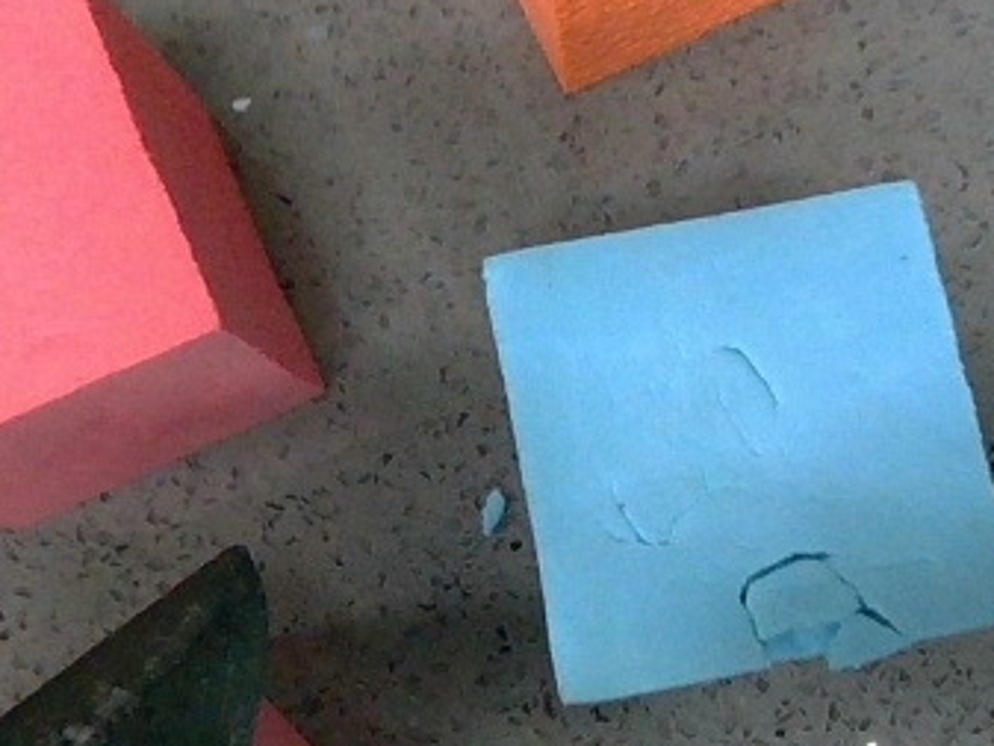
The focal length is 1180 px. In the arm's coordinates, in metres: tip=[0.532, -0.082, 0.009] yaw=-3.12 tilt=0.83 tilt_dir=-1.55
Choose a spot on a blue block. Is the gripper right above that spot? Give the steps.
Blue block: pixel (762, 485)
Going straight down, the gripper lands at: (707, 662)
Offset right in the image ≈ 0.006 m
Offset up in the image ≈ 0.021 m
Image right, in the arm's axes = (cos(yaw), sin(yaw)) = (cos(-3.12), sin(-3.12)) = (-1.000, -0.022)
Image up, in the arm's axes = (-sin(yaw), cos(yaw)) = (0.022, -1.000)
Move = offset right * image right + offset up * image up = 0.006 * (-1.000, -0.022) + 0.021 * (0.022, -1.000) = (-0.006, -0.021) m
New position = tip + move = (0.532, -0.082) + (-0.006, -0.021) = (0.526, -0.103) m
Distance to move = sqrt((-0.006)^2 + (-0.021)^2) = 0.022 m
Lined up (within 0.02 m)? 0.022 >= 0.02, so no
